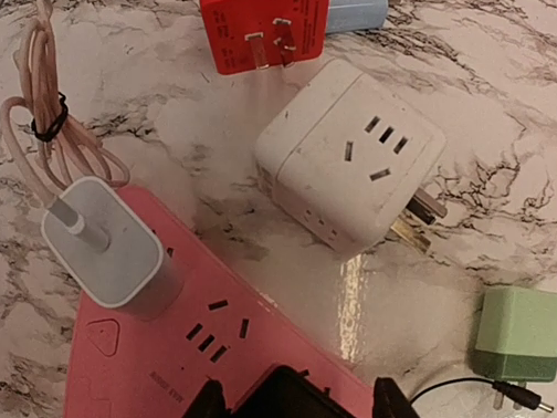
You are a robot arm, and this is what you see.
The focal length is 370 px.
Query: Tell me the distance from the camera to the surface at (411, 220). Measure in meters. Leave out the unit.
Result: 0.179
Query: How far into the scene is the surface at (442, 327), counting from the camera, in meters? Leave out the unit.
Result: 0.167
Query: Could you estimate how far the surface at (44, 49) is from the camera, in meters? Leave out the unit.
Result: 0.104
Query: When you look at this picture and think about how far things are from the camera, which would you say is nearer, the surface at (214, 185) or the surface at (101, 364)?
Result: surface at (101, 364)
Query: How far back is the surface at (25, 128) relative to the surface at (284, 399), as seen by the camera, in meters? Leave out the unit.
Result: 0.113
